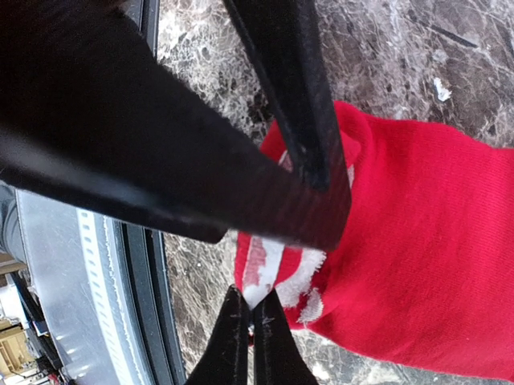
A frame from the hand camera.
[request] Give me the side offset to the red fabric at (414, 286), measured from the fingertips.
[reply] Right 5.3 centimeters.
